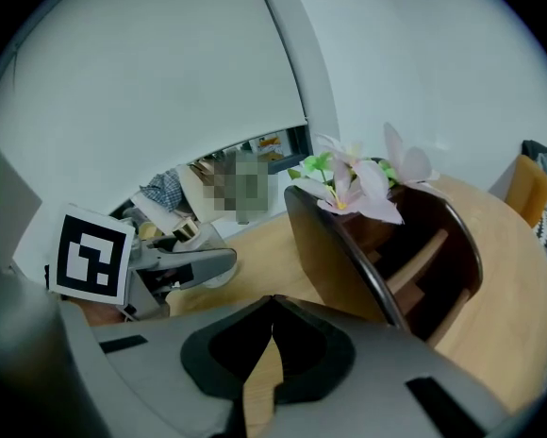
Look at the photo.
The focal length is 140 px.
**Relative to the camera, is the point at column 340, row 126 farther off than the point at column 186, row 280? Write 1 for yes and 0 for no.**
1

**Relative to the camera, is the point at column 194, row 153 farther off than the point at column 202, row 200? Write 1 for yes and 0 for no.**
1

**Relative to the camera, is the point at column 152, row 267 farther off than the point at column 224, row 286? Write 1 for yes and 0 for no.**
0

